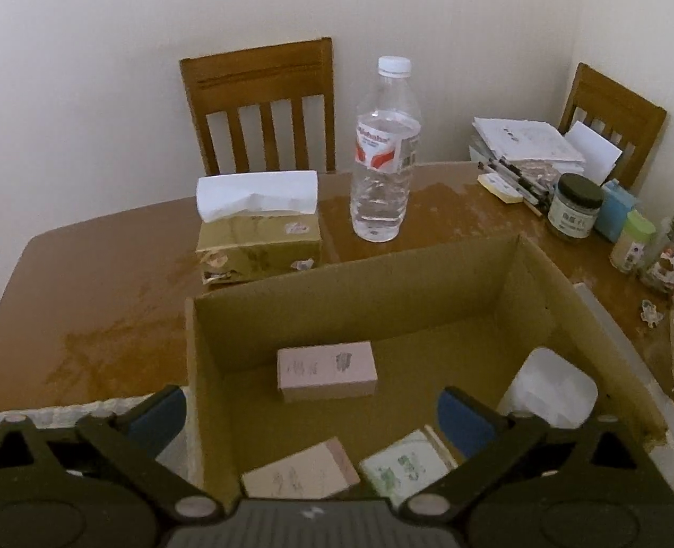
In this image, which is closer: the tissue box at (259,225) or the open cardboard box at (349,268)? The open cardboard box
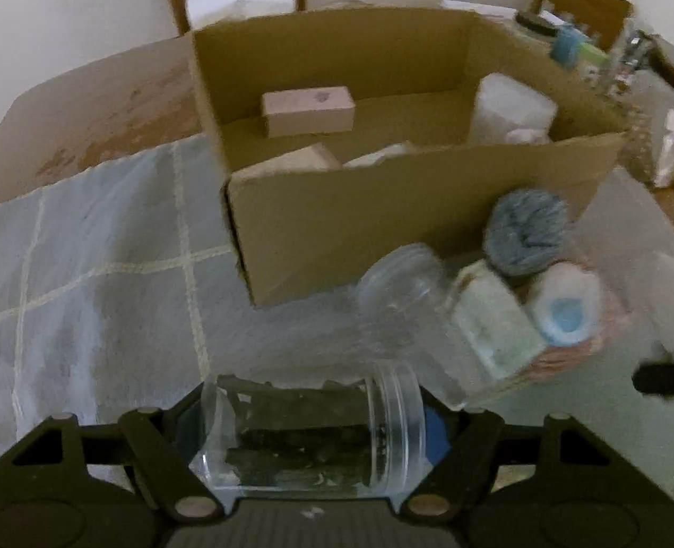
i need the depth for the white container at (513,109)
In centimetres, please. 26.9 centimeters
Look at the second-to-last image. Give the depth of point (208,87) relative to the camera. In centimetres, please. 85.8 centimeters
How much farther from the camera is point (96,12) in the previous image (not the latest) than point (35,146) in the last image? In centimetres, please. 30.9 centimeters
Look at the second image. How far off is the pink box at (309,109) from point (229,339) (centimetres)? 21.0 centimeters
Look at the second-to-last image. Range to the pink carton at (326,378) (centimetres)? 30.7 centimeters
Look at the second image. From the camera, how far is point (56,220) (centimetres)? 28.3 centimeters
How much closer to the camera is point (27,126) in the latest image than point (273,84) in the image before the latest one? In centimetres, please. 52.1 centimeters
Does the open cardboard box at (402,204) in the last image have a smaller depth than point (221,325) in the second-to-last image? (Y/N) Y
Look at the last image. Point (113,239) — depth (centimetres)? 26.4 centimeters
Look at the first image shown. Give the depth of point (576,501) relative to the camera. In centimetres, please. 5.2 centimeters
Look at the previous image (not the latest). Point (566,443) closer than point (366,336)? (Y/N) Y
